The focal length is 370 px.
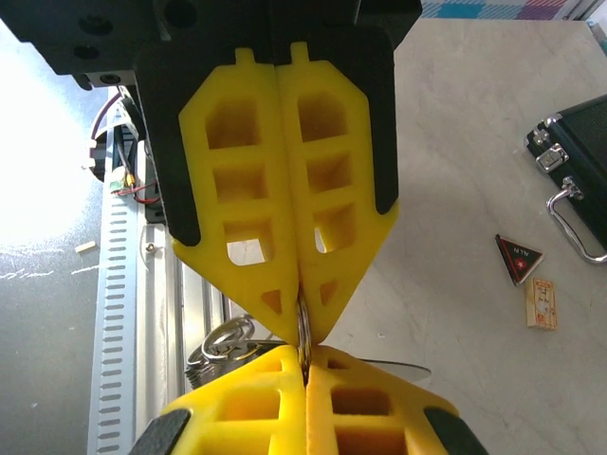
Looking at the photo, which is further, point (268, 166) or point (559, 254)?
point (559, 254)

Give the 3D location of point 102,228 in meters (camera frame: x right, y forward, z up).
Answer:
(-0.224, 0.422, 0.000)

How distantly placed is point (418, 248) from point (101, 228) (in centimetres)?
37.7

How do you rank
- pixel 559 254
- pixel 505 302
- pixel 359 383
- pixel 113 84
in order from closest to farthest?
pixel 359 383
pixel 113 84
pixel 505 302
pixel 559 254

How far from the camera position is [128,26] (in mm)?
81

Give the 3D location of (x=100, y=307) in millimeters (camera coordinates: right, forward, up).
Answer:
(-209, 389, -83)

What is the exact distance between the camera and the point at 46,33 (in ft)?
0.262

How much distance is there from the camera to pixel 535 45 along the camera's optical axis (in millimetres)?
657

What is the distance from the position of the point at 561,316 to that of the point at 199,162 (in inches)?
20.81

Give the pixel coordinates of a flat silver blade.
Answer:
(403, 370)

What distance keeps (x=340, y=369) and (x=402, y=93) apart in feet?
1.843

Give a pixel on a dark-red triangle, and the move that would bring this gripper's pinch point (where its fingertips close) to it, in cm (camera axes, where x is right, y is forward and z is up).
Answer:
(518,258), offset (27.7, 37.8, -0.2)

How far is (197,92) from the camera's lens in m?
0.069

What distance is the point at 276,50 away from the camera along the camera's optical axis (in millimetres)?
72

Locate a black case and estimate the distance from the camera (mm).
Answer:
(580,175), 486 mm

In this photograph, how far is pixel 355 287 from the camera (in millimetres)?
87

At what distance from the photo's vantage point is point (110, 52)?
9.1 cm

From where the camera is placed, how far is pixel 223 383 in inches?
2.87

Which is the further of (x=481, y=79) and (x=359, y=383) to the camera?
(x=481, y=79)

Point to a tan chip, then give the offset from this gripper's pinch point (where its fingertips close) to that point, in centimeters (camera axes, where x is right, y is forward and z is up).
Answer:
(541, 303), offset (28.9, 35.0, -5.5)
